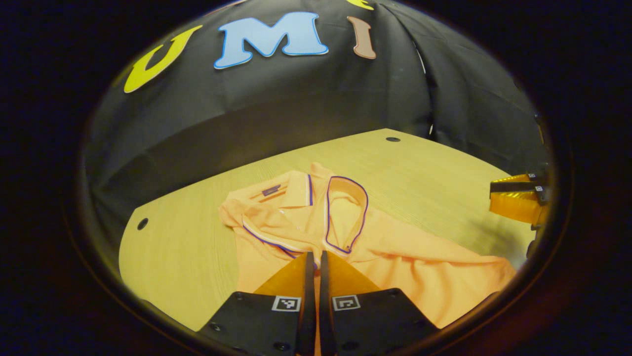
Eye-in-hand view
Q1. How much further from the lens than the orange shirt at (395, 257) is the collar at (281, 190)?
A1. The range offset of the collar at (281, 190) beyond the orange shirt at (395, 257) is 17.9 centimeters.

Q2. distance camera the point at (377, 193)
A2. The photo places the point at (377, 193) at a depth of 28.8 centimeters.

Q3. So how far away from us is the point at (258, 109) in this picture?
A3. The camera sees the point at (258, 109) at a depth of 44.1 centimeters.

